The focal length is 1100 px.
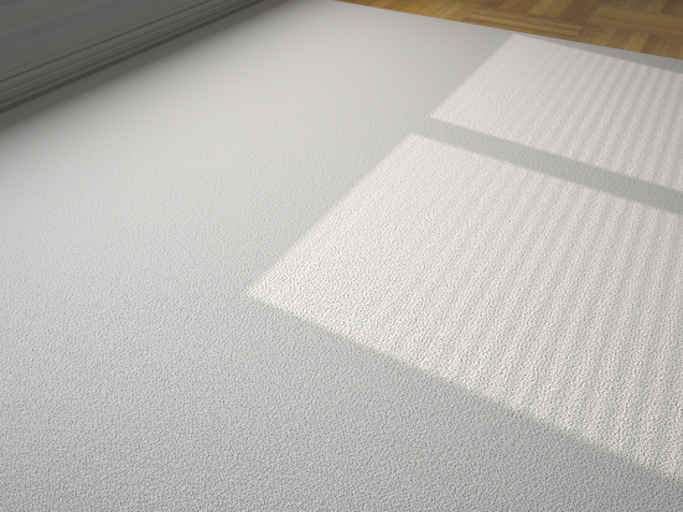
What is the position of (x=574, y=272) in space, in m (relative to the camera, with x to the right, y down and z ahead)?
(0.54, 0.04, 2.55)

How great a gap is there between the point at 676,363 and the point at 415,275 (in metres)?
0.59

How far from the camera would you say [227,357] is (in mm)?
2070

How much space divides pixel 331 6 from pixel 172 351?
304 centimetres

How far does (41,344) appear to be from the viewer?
6.74 feet

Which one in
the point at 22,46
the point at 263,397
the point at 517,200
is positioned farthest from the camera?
the point at 22,46

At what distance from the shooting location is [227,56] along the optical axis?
3945mm

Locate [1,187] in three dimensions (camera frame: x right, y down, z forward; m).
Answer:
(-0.84, -0.17, 2.70)

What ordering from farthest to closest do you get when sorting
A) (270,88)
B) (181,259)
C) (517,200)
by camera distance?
1. (270,88)
2. (517,200)
3. (181,259)

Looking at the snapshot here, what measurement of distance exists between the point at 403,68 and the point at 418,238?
1507 millimetres

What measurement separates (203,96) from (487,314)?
1535mm

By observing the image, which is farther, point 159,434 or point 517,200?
point 517,200

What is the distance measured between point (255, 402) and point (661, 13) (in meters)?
4.07

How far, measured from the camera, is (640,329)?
7.62 ft

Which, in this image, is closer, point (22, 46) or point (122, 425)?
point (122, 425)

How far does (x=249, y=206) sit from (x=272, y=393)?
0.85m

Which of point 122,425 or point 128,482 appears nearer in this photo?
point 128,482

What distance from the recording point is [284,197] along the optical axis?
2.80m

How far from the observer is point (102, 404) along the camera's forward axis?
6.21ft

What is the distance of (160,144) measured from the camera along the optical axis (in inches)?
121

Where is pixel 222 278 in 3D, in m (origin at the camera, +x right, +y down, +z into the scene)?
(-0.26, 0.05, 2.36)

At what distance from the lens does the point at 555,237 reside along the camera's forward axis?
2.73 metres

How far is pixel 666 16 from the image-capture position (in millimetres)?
5274
